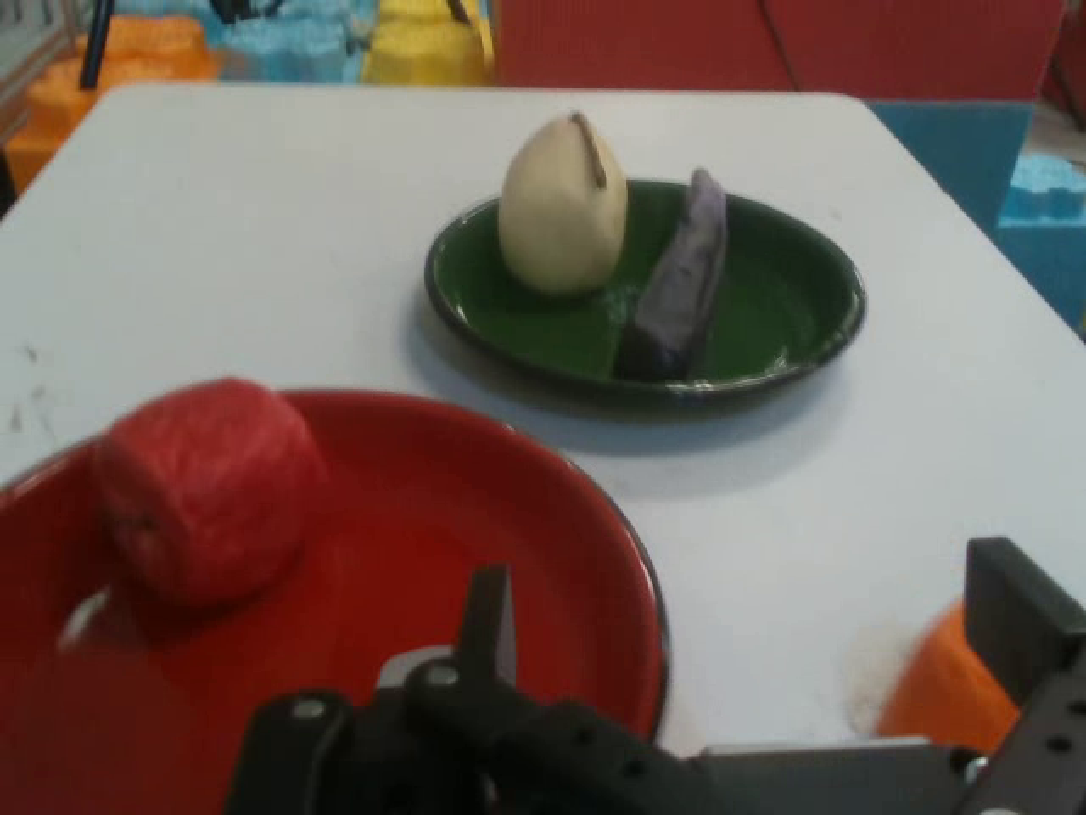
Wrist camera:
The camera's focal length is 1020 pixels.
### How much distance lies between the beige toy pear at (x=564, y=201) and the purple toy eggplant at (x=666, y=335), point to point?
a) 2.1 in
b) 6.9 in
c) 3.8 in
c

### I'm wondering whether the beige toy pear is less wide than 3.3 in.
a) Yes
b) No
a

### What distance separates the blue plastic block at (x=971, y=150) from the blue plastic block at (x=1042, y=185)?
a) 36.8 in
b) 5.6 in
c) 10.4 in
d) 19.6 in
b

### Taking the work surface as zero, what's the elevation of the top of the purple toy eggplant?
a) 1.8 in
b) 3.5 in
a

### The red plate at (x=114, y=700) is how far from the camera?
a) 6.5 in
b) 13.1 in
b

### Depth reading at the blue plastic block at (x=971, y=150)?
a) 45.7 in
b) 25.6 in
a

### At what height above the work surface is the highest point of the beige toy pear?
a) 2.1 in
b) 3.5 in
b

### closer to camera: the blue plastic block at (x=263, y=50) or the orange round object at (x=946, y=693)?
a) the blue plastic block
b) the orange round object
b

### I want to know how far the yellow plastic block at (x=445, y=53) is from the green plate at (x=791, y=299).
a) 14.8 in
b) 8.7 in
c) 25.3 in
c

